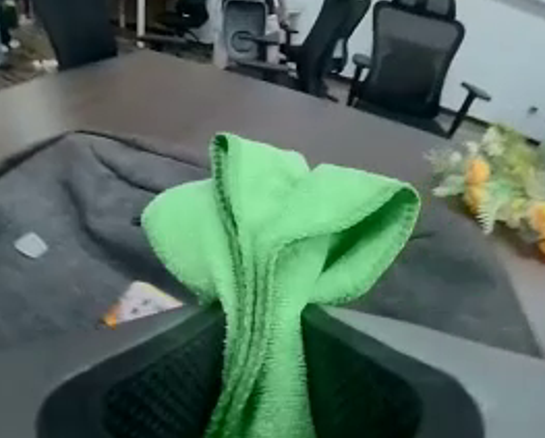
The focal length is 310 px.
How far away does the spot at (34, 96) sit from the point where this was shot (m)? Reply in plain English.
From the viewpoint of this photo, the spot at (34, 96) is 0.446 m away.
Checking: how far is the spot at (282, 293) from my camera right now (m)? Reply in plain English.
The spot at (282, 293) lies at roughly 0.100 m from the camera.
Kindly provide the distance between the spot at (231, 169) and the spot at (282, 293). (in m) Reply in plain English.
Between the spot at (231, 169) and the spot at (282, 293), the distance is 0.046 m.
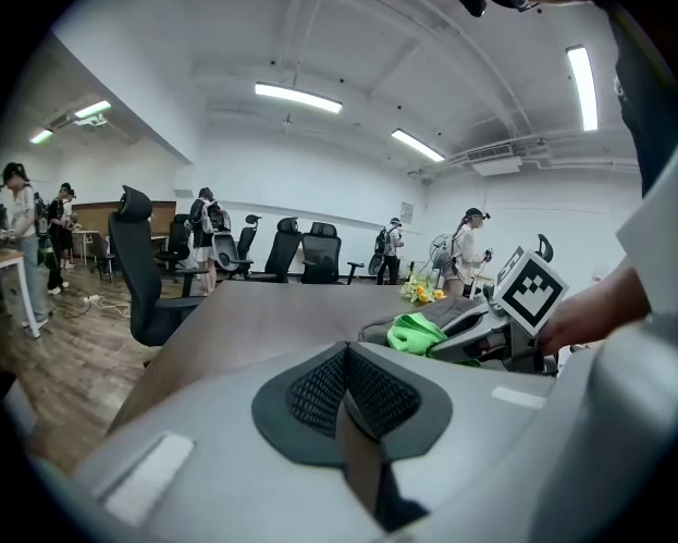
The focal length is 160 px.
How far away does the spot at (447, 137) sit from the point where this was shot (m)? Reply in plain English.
From the viewpoint of this photo, the spot at (447, 137) is 2.240 m away.
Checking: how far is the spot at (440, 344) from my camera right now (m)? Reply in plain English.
The spot at (440, 344) lies at roughly 0.196 m from the camera.
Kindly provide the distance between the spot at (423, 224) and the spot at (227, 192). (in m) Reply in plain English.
Between the spot at (423, 224) and the spot at (227, 192), the distance is 4.794 m.
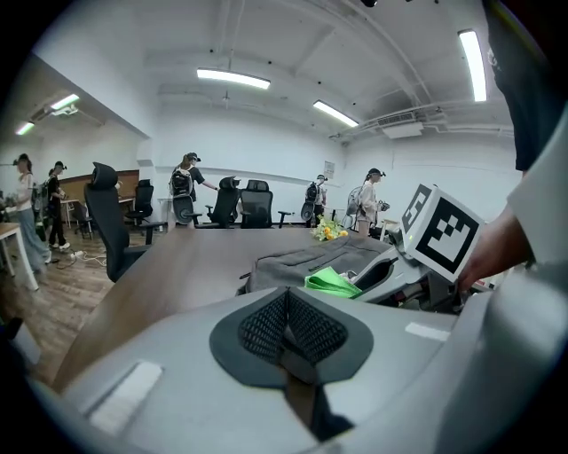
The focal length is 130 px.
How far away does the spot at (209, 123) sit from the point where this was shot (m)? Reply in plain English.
From the viewpoint of this photo, the spot at (209, 123) is 2.448 m away.
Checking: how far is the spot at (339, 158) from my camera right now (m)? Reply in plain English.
The spot at (339, 158) lies at roughly 4.091 m from the camera.
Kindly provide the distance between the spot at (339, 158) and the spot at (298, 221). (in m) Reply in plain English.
Between the spot at (339, 158) and the spot at (298, 221), the distance is 2.582 m.
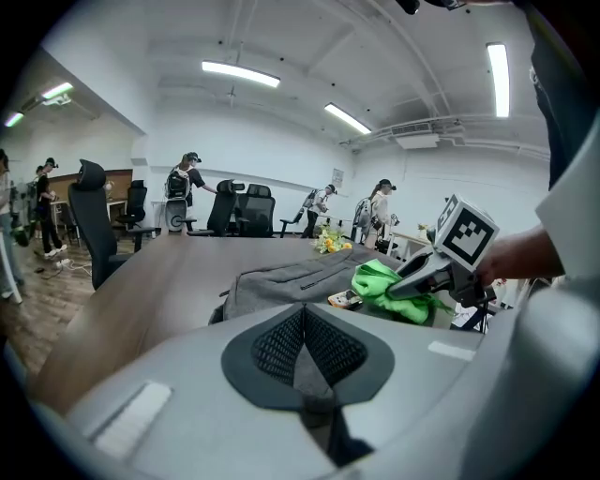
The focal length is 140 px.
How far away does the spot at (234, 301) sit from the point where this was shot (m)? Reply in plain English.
From the viewpoint of this photo, the spot at (234, 301) is 0.195 m away.
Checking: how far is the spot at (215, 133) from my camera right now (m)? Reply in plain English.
The spot at (215, 133) lies at roughly 2.343 m from the camera.
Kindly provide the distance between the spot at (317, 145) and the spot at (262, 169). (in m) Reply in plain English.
Between the spot at (317, 145) and the spot at (262, 169), the distance is 1.693 m.
